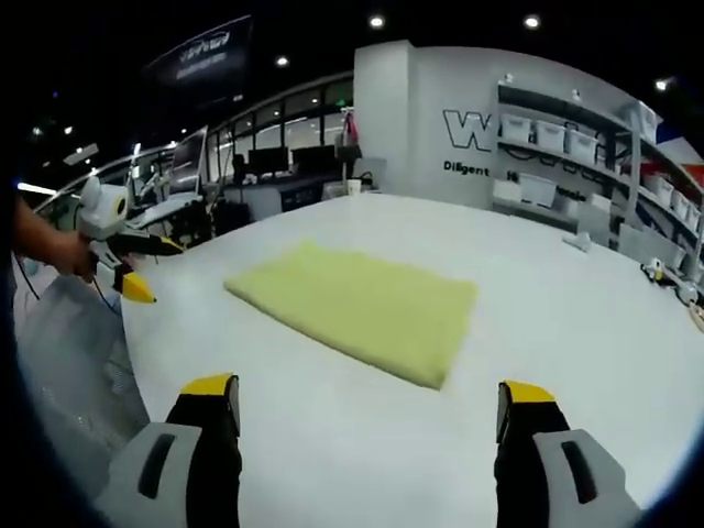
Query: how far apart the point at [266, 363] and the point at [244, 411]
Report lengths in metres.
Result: 0.064 m
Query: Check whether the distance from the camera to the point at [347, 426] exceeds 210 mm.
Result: Nope
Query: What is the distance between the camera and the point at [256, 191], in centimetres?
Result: 218.9 cm
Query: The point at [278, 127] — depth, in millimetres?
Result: 3728 mm
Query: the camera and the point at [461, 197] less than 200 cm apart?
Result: Nope
